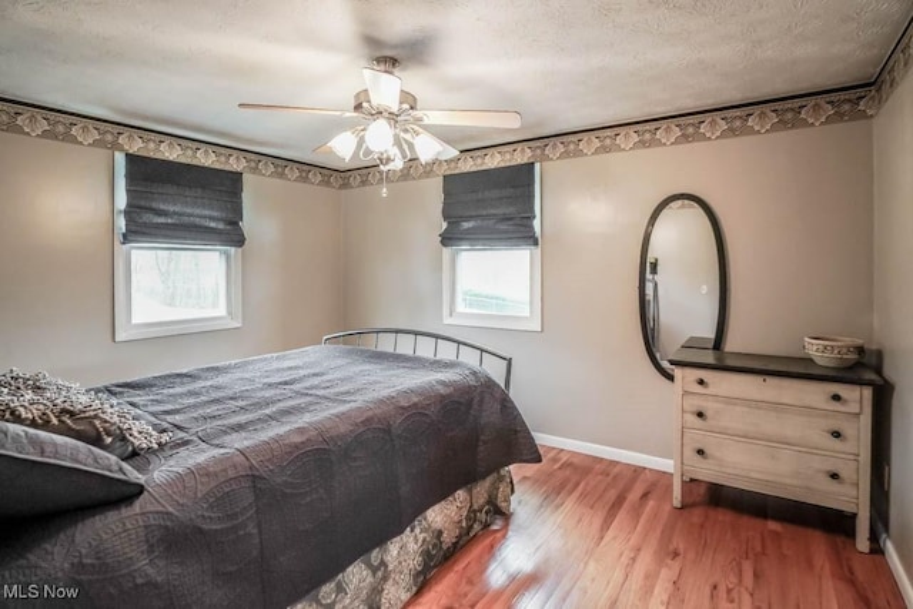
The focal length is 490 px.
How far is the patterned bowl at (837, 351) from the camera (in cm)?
245.3
